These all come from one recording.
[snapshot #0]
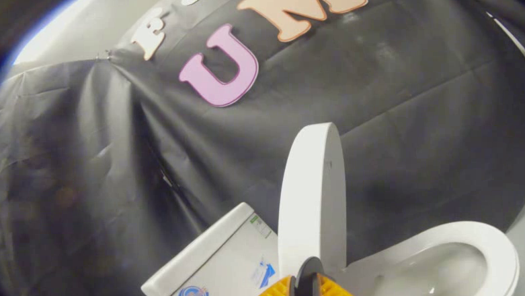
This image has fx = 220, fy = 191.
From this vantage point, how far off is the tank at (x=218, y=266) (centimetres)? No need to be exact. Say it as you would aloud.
Thirty-three centimetres.
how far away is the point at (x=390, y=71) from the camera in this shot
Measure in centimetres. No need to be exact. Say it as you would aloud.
Fifty-six centimetres.
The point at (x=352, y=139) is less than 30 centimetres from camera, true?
No.
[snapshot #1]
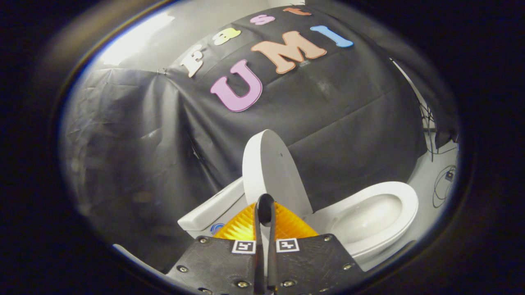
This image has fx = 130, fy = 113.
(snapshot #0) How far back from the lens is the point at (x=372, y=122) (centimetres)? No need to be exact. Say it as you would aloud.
Sixty-one centimetres.
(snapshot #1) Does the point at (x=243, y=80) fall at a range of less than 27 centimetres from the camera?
No.
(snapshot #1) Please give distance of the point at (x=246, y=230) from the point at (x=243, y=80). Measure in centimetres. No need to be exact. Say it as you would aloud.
Eighty-two centimetres.
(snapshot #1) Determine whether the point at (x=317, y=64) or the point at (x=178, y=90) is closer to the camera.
The point at (x=317, y=64).
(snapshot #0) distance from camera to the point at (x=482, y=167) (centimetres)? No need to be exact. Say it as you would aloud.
Forty-four centimetres.
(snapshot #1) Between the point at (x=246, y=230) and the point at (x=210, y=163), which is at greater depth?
The point at (x=210, y=163).
